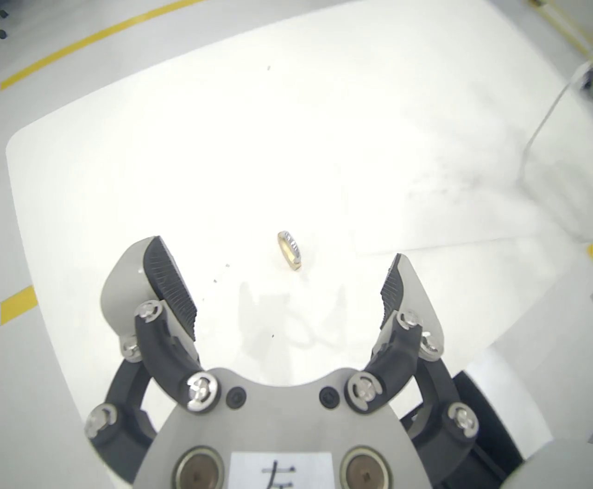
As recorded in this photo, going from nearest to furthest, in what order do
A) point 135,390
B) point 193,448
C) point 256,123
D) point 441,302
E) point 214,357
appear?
point 193,448 < point 135,390 < point 214,357 < point 441,302 < point 256,123

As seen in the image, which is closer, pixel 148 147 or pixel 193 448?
pixel 193 448

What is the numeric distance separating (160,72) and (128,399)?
1.402ft

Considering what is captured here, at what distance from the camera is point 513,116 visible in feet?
1.126

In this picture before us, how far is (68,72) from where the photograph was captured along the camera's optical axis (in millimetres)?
365

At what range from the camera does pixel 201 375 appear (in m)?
0.062

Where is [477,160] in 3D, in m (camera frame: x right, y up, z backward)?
(0.288, 0.128, -0.321)

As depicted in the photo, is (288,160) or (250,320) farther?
(288,160)

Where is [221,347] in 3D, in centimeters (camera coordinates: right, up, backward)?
(-7.7, -11.8, -25.4)

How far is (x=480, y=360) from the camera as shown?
27.1 centimetres

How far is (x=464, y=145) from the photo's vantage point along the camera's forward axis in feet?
1.064

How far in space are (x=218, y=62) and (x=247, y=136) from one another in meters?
0.141

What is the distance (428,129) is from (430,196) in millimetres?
110

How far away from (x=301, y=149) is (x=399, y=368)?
295 millimetres

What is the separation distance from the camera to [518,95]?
35.4 cm

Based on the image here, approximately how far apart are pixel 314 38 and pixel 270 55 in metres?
0.083

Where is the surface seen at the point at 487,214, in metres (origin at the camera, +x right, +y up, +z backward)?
(0.287, 0.044, -0.306)

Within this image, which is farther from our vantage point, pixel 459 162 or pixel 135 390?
pixel 459 162

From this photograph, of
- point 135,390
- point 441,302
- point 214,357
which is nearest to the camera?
point 135,390

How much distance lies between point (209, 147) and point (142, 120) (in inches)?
4.21

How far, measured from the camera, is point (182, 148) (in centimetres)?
29.8

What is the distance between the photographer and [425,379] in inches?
3.11

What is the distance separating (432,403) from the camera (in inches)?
2.87
